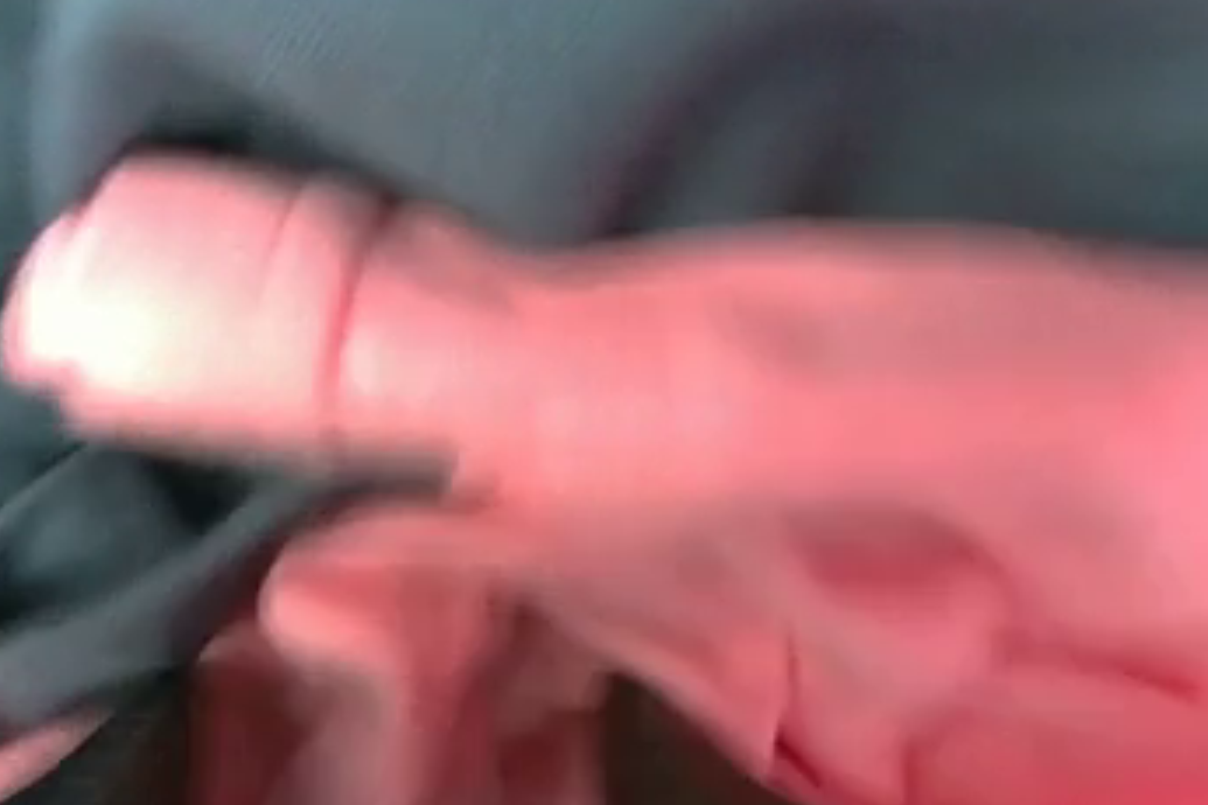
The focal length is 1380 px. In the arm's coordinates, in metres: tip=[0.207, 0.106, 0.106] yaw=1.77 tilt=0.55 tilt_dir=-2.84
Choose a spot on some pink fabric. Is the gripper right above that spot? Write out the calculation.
Pink fabric: at (1090, 575)
Spot straight below the gripper: (393, 700)
Gap right in the picture ≈ 0.065 m
Gap up in the picture ≈ 0.022 m
Picture right, in the arm's axes = (cos(yaw), sin(yaw)) = (cos(1.77), sin(1.77)) = (-0.198, 0.980)
Picture up, in the arm's axes = (-sin(yaw), cos(yaw)) = (-0.980, -0.198)
Move = gap right × picture right + gap up × picture up = 0.065 × (-0.198, 0.980) + 0.022 × (-0.980, -0.198) = (-0.034, 0.059) m
Goal = tip + move = (0.207, 0.106) + (-0.034, 0.059) = (0.173, 0.165) m
Distance to move = √((-0.034)² + 0.059²) = 0.068 m
Lined up (within 0.02 m)? 0.068 ≥ 0.02, so no
